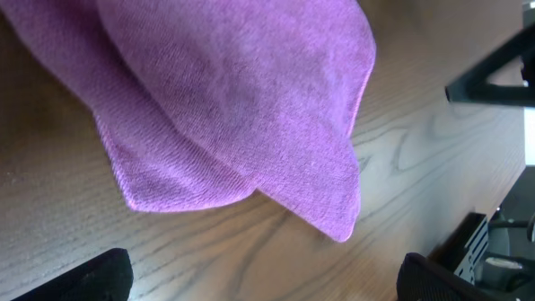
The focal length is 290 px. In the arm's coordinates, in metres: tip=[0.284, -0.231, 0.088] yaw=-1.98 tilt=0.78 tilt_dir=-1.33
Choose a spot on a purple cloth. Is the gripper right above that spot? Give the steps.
Purple cloth: pixel (219, 84)
Going straight down, the gripper lands at: (157, 216)
Offset right in the picture ≈ 0.029 m
Offset up in the picture ≈ 0.078 m
Picture right, in the arm's axes = (cos(yaw), sin(yaw)) = (cos(-1.98), sin(-1.98)) = (-0.398, -0.917)
Picture up, in the arm's axes = (-sin(yaw), cos(yaw)) = (0.917, -0.398)
Move = offset right × picture right + offset up × picture up = 0.029 × (-0.398, -0.917) + 0.078 × (0.917, -0.398) = (0.060, -0.058) m
Target = tip + move = (0.284, -0.231) + (0.060, -0.058) = (0.344, -0.289) m
Length of the move = √(0.060² + (-0.058)²) = 0.083 m
Lined up (within 0.02 m)? 0.083 ≥ 0.02, so no
